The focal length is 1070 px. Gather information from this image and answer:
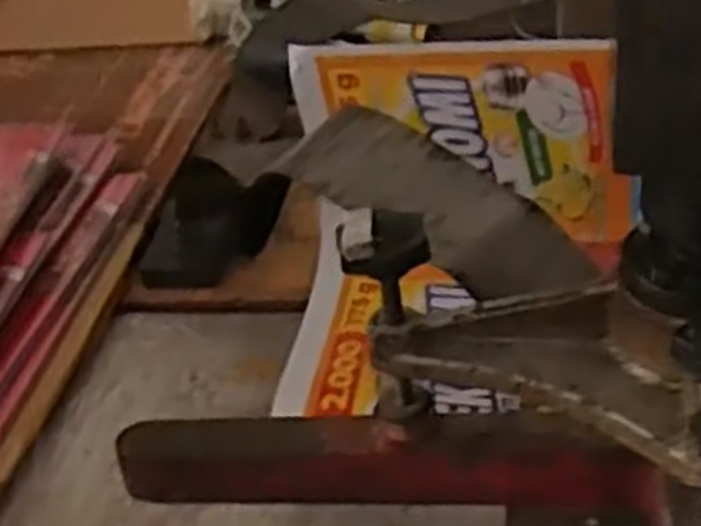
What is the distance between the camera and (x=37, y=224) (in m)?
0.76

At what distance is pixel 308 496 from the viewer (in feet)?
1.59

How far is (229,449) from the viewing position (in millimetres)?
485

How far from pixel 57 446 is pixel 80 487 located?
0.121 ft

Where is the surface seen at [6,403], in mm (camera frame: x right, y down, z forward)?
(-188, 81, 635)

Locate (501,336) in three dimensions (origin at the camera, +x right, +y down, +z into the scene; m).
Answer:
(0.061, 0.030, 0.423)

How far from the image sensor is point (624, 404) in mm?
388

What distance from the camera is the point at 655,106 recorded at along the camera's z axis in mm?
340

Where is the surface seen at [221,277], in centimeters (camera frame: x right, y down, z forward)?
(-8.3, 1.2, 75.0)

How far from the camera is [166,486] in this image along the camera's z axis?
0.50m

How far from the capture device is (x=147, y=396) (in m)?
0.65

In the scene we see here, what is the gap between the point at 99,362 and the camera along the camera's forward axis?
68.2 centimetres

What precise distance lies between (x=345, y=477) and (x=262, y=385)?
0.18 m

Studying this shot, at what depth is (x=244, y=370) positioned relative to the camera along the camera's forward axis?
659mm
